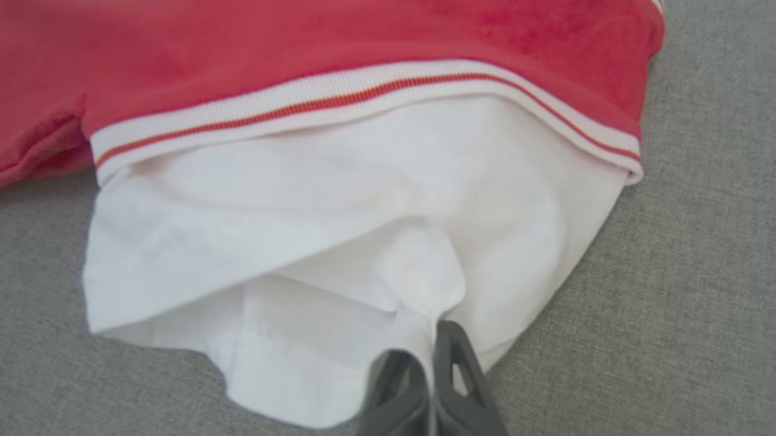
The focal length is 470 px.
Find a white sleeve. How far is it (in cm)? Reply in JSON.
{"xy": [333, 222], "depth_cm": 10.3}
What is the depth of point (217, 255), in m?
0.102
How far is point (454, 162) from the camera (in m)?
0.116
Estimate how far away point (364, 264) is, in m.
0.107
